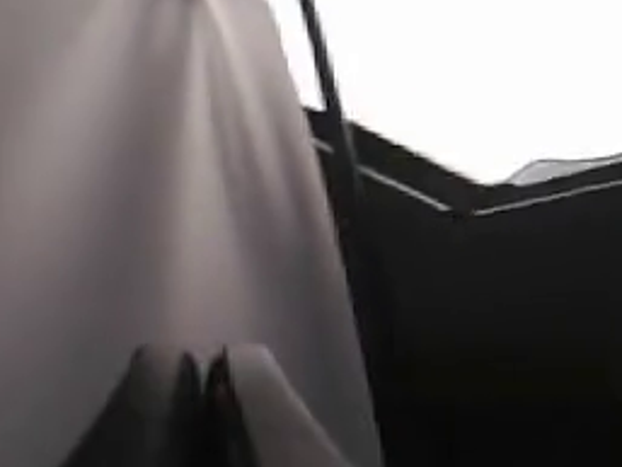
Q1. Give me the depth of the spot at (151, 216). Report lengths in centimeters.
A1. 77.0 centimeters.

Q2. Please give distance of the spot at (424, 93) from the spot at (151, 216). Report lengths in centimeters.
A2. 21.8 centimeters.

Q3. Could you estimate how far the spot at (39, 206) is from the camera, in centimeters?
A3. 77.9 centimeters.

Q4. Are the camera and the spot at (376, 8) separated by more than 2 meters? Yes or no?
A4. No.

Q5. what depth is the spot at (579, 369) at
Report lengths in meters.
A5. 3.468 meters.

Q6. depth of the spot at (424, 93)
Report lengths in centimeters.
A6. 84.9 centimeters.

